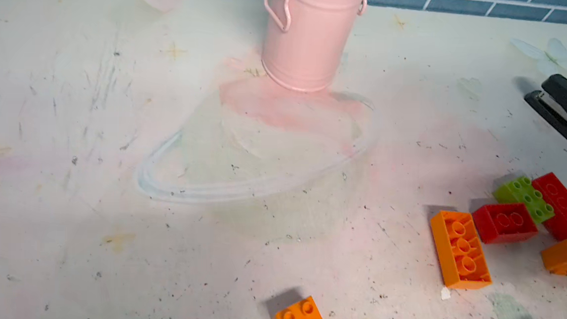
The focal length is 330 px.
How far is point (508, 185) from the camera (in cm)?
35.0
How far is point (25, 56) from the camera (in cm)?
35.1
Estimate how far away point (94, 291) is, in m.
0.25
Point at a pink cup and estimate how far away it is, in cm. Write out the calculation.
Pixel: (314, 13)
Opposite edges: (268, 14), (355, 16)
Apparent size = sqrt((355 - 268)^2 + (16 - 14)^2) = 87 px
Physical size ≈ 8.7 cm
Depth = focal length * physical size / apparent size = 330 * 8.7 / 87 = 33.0 cm
